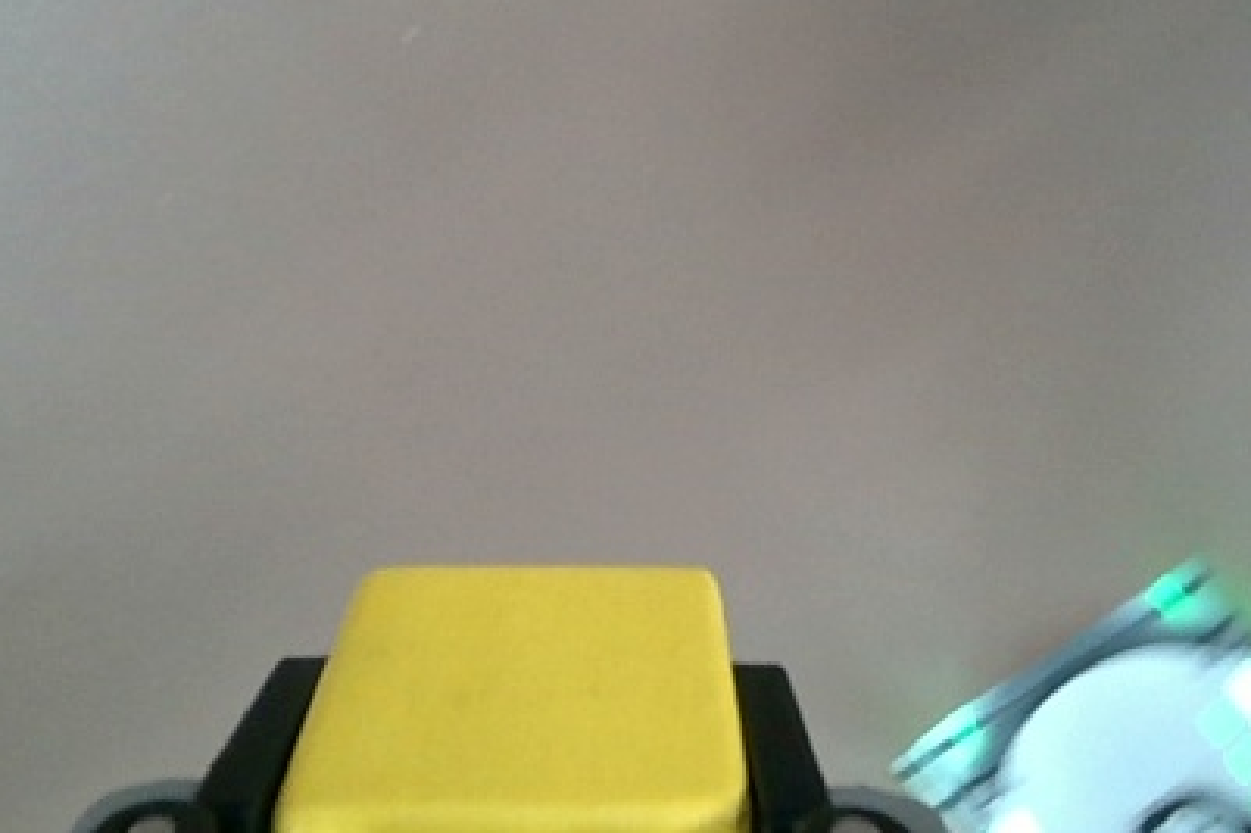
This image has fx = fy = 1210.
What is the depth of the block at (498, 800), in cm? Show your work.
Physical span ≈ 4.9 cm
Edge pixels: (279, 800), (747, 800)
Span in pixels = 747 - 279 = 468 px
Depth = focal length * physical span / span in pixels = 1210 * 4.9 / 468 = 12.7 cm
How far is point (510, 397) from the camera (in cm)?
54.9
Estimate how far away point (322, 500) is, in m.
0.558
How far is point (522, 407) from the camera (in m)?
0.552
